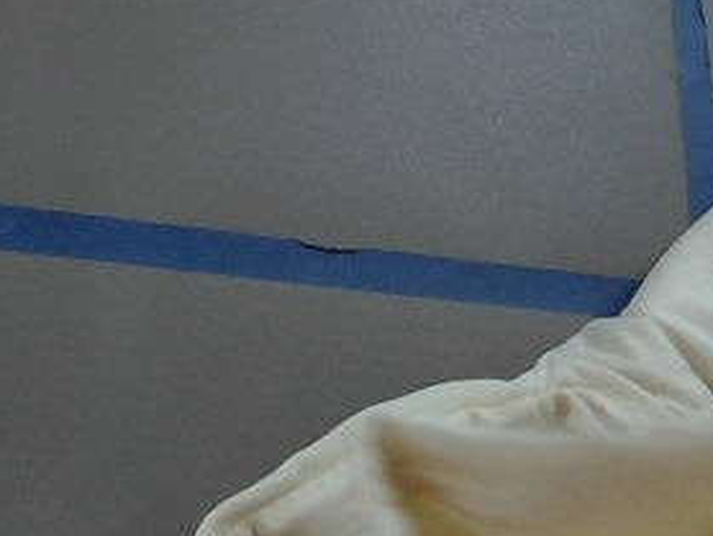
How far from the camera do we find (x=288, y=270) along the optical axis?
0.265m

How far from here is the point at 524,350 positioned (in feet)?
0.904

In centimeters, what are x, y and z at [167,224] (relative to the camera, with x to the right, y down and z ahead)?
(-4.1, -1.0, 26.1)

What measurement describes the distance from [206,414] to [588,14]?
0.467ft

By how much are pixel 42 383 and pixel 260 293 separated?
0.050 meters

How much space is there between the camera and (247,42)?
0.277 metres

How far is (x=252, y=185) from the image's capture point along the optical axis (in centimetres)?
26.8

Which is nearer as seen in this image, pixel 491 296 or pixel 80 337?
pixel 80 337

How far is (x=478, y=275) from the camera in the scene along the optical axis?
0.911 feet

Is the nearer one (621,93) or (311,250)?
(311,250)

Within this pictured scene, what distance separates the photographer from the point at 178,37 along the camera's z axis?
10.75 inches

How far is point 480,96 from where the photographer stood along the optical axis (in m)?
0.290

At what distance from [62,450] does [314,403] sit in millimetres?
53

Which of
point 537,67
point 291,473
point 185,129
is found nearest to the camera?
point 291,473

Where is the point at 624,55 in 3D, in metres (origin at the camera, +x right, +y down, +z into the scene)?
(0.069, -0.055, 0.304)

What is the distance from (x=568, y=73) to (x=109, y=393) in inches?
5.42

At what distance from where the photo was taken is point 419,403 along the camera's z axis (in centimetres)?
25.0

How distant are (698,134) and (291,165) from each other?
0.107 meters

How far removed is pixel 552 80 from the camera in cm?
29.6

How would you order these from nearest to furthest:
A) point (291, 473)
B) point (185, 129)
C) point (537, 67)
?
point (291, 473) < point (185, 129) < point (537, 67)

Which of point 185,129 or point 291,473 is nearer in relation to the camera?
point 291,473

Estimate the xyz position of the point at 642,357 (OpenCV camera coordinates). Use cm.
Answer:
(6.2, 1.9, 26.5)

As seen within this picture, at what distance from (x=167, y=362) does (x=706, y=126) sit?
150 millimetres
